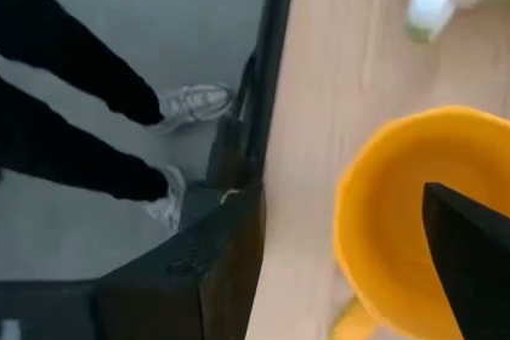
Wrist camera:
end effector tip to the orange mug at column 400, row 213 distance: 0.117 m
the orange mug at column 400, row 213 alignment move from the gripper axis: right 0.038 m, then down 0.063 m
